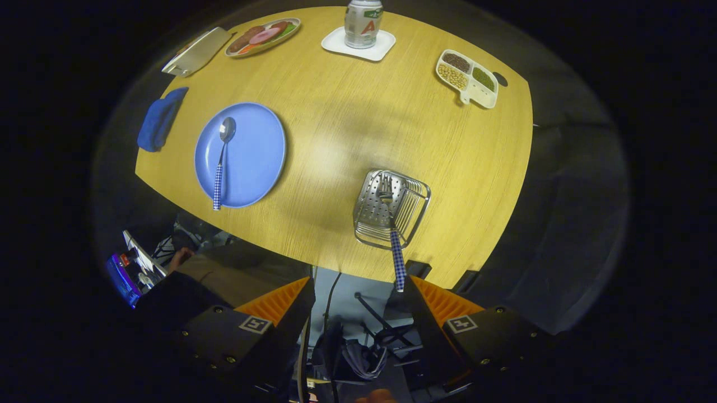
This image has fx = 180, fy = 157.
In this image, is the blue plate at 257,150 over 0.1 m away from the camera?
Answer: yes
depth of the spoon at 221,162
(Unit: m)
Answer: about 0.250 m
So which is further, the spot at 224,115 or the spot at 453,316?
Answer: the spot at 224,115
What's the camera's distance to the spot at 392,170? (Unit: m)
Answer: about 0.304 m
